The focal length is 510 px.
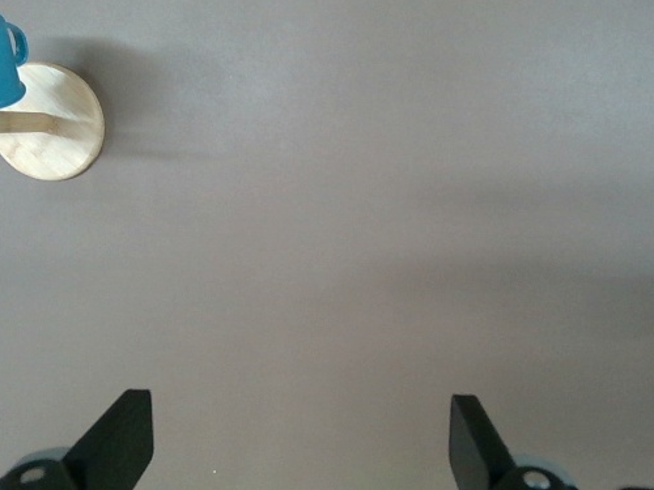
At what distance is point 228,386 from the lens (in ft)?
2.127

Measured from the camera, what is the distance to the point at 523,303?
23.91 inches

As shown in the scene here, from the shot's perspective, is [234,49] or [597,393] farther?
[597,393]

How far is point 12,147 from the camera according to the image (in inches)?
22.63

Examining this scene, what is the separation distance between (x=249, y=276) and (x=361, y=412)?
22.6 cm

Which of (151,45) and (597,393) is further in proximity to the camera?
(597,393)

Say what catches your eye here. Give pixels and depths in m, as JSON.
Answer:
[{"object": "table", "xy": [300, 437], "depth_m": 0.661}]

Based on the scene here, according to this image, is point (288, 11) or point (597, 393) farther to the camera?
point (597, 393)

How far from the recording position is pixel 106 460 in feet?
0.403

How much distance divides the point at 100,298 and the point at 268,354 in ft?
0.719

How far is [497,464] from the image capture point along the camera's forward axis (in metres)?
0.115

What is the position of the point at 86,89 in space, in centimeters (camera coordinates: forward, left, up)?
(55.9, 26.7, 17.3)

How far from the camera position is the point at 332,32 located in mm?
544

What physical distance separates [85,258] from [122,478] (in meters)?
0.541

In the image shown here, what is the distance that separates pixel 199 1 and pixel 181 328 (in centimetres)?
38.1

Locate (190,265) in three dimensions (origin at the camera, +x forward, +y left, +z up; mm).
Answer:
(613, 164, -25)

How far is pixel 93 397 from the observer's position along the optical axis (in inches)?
26.00

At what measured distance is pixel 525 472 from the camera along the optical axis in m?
0.109
